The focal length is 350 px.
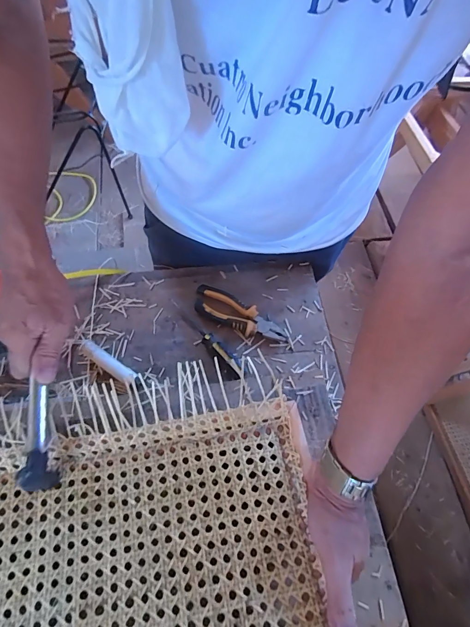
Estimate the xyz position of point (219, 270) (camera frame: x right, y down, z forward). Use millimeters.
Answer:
(-27, -77, 631)

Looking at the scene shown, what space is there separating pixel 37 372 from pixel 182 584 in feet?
0.829

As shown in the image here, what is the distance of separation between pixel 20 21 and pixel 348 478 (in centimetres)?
51.3

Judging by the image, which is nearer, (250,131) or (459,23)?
(459,23)

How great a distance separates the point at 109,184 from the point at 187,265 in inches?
54.14

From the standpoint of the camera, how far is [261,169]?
0.284m

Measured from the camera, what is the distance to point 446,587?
1.083 metres

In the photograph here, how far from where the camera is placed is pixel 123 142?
0.765ft

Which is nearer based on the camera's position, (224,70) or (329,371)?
(224,70)

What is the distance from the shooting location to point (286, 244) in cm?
50.9

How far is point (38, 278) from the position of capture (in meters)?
0.358

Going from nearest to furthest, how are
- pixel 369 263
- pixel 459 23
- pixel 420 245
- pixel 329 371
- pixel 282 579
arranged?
pixel 459 23 < pixel 420 245 < pixel 282 579 < pixel 329 371 < pixel 369 263

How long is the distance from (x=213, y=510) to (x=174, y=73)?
15.15 inches

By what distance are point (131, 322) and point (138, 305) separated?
3.2 centimetres

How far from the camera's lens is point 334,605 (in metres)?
0.317

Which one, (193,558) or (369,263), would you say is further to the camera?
(369,263)

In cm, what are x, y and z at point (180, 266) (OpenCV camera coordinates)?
(-9.8, -8.5, 63.5)

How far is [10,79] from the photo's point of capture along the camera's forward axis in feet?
1.071

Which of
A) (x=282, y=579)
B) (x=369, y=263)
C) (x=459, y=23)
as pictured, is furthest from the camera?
(x=369, y=263)

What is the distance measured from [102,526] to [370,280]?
135.0cm

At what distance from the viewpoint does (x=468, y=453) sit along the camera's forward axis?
1.156 m

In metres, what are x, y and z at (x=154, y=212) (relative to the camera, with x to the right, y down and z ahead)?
(-0.128, -0.161, 0.559)

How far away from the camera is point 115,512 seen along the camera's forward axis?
0.361 m
